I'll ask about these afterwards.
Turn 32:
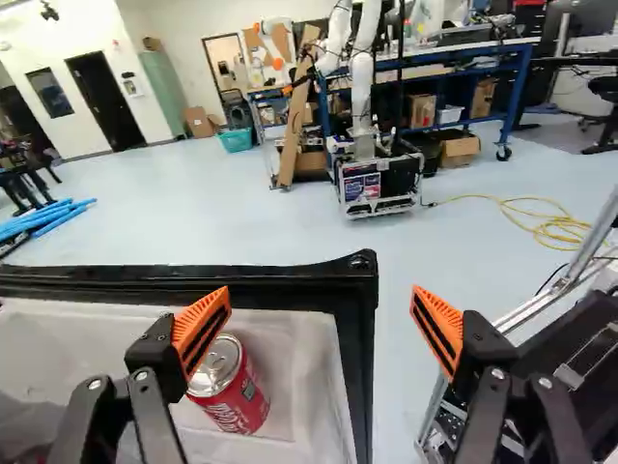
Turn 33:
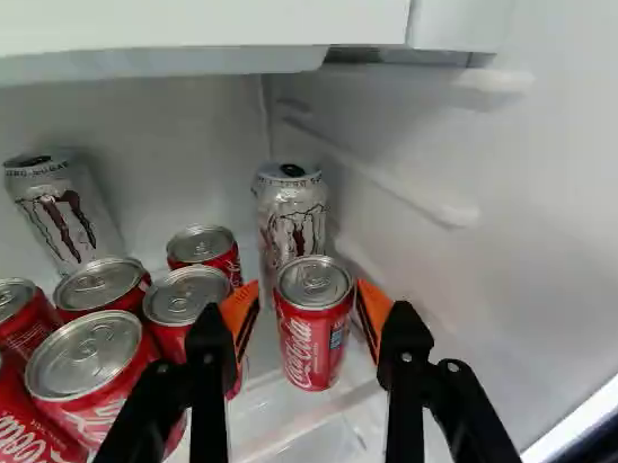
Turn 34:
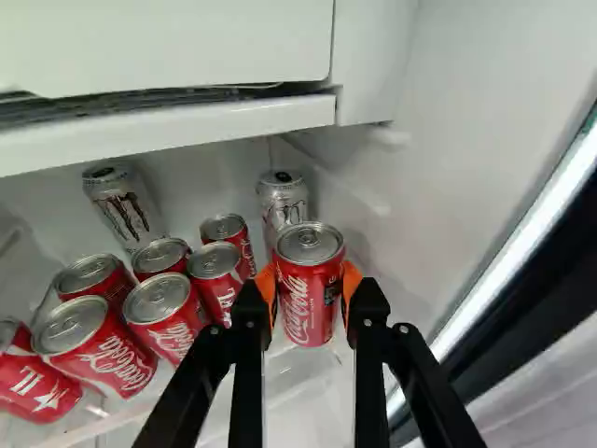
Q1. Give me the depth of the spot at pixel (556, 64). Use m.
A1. 0.08 meters

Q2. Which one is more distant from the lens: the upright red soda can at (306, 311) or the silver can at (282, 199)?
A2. the silver can

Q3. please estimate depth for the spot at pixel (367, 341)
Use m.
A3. 0.12 meters

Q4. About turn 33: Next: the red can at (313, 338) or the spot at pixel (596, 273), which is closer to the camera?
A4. the spot at pixel (596, 273)

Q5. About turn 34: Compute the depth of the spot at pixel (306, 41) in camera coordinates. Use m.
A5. 0.11 meters

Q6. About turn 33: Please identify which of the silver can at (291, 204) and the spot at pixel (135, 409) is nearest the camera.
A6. the spot at pixel (135, 409)

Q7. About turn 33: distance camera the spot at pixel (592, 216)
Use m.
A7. 0.09 meters

